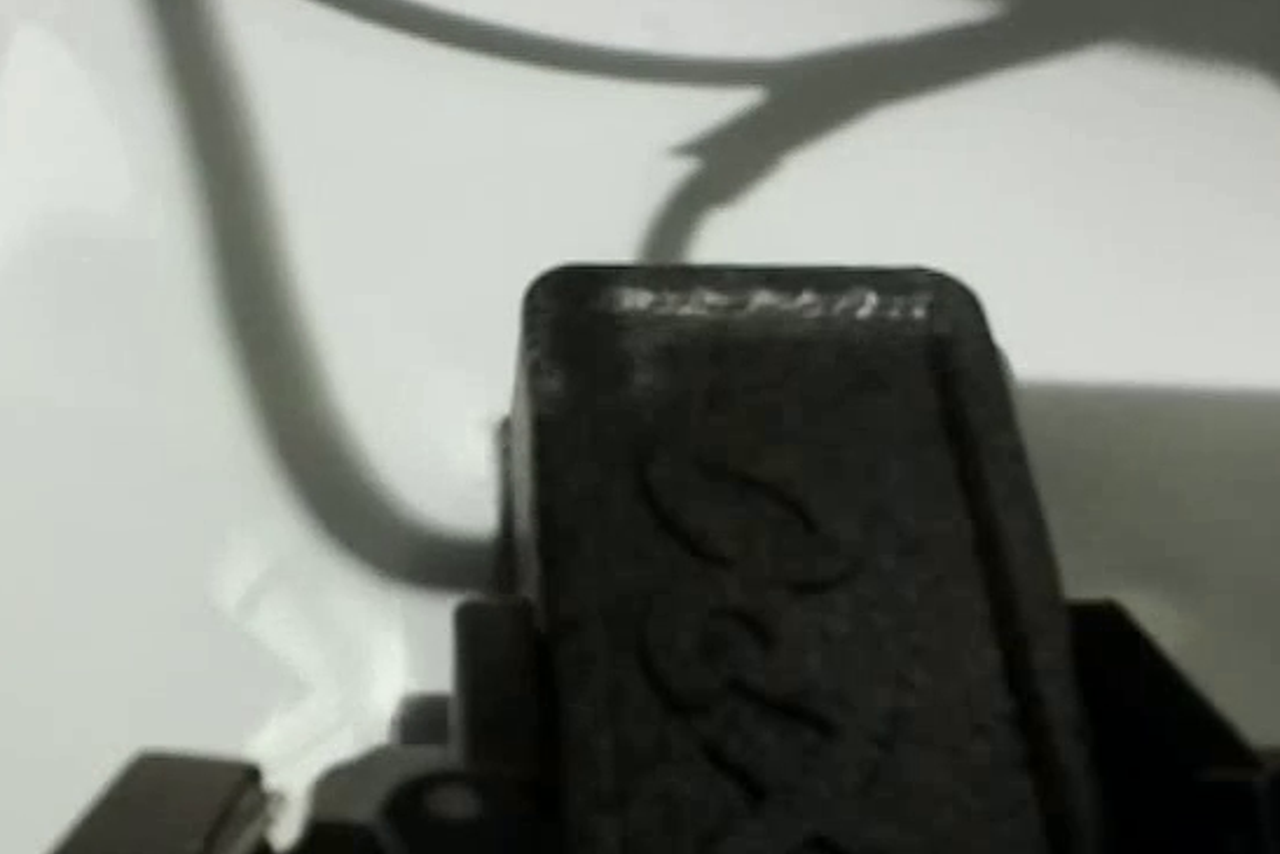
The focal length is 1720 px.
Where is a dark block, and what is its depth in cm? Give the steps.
Location: (775, 492)
Edge pixels: (547, 733), (1066, 624)
Span in pixels = sqrt((1066 - 547)**2 + (733 - 624)**2) = 530 px
Physical span ~ 4.6 cm
Depth = focal length * physical span / span in pixels = 1720 * 4.6 / 530 = 14.9 cm
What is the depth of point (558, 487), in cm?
15.5
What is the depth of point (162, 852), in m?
0.113
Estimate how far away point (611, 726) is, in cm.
14.1
